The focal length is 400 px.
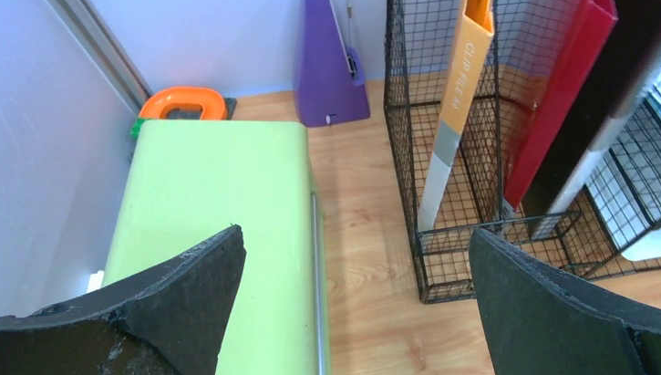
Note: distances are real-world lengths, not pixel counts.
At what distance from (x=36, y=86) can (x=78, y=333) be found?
1.584 ft

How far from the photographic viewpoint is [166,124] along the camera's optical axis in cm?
35.8

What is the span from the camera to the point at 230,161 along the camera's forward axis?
333 millimetres

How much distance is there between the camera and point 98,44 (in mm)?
535

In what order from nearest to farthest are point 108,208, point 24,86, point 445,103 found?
point 445,103, point 24,86, point 108,208

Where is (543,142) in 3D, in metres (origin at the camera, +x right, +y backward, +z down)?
(0.184, -0.325, -0.039)

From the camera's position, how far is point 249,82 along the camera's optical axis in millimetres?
631

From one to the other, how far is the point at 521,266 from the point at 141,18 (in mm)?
576

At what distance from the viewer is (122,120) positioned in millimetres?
598

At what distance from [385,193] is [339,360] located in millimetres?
216

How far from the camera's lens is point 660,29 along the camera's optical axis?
0.222 m

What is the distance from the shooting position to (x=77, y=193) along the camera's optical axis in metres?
0.485

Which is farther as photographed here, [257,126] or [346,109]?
[346,109]

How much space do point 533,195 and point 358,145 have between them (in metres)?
0.248

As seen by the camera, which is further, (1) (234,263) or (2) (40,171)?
(2) (40,171)

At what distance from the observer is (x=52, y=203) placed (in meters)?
0.442

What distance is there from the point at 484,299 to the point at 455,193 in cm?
40.5

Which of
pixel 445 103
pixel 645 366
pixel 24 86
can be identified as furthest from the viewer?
pixel 24 86

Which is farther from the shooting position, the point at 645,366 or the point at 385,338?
the point at 385,338

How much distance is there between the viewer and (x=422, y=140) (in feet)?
1.852

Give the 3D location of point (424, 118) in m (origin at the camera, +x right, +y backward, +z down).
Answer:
(0.142, -0.586, -0.104)

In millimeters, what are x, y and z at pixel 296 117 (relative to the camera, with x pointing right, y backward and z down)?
(-50, -613, -108)

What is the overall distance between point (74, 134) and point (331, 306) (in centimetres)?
36.7
